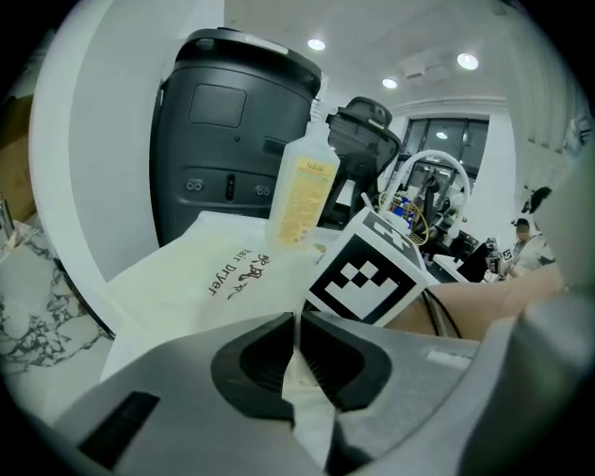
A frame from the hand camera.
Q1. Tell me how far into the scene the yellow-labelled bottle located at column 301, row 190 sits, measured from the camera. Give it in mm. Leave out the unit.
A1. 245

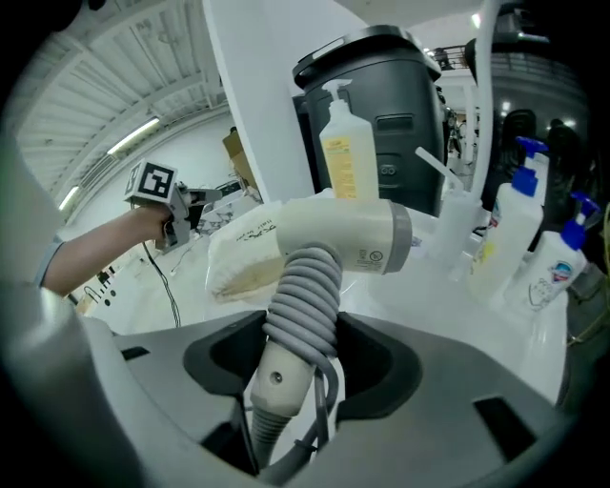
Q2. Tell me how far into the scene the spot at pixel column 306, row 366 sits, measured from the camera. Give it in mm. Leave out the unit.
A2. 73

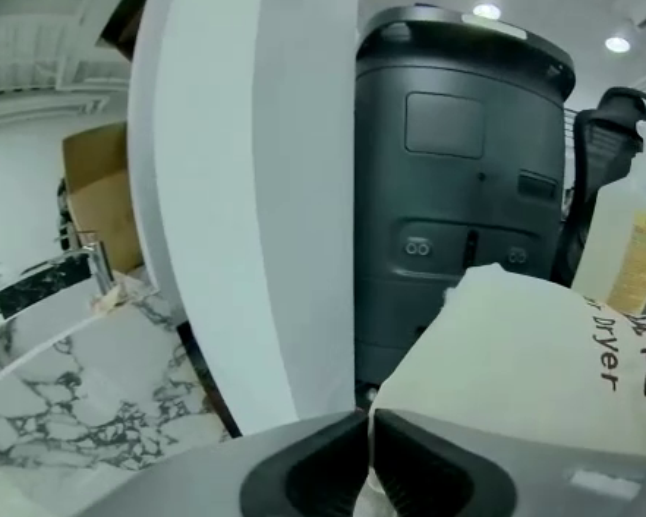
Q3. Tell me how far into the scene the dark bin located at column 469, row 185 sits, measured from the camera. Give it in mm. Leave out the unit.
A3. 374

